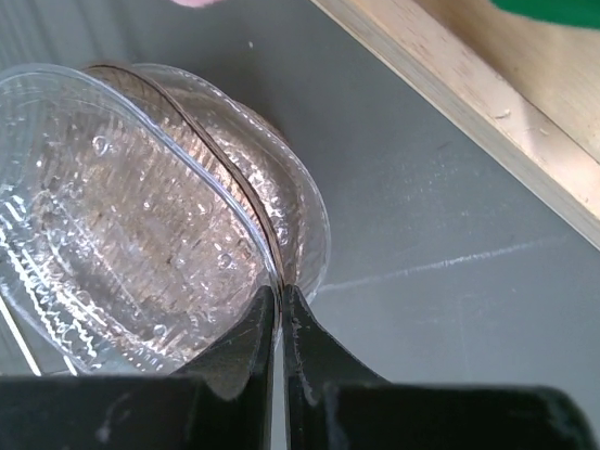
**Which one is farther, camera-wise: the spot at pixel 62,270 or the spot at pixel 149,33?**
The spot at pixel 149,33 is farther.

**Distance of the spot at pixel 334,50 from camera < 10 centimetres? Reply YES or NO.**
NO

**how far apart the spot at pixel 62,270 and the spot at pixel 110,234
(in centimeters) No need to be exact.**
Roughly 3 centimetres in a straight line.

